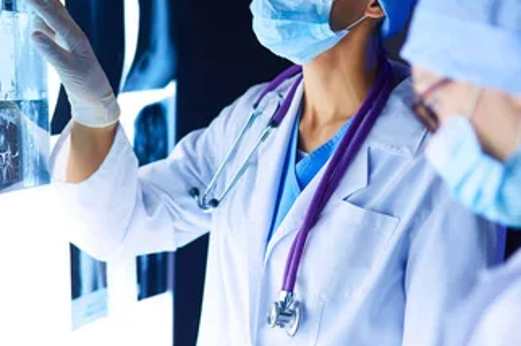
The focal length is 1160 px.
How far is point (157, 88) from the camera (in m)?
1.823
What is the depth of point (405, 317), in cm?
131.9
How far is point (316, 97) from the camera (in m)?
1.492
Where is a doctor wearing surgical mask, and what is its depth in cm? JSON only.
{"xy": [301, 181], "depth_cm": 147.7}
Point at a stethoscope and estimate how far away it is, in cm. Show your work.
Position in the image: (326, 186)
Edges: (267, 322), (381, 57)
Apparent span = √((381 - 267)² + (322 - 57)²) = 288 px
True span ≈ 35.0 cm
Depth = focal length · true span / apparent span = 1160 · 35.0 / 288 = 141.0 cm
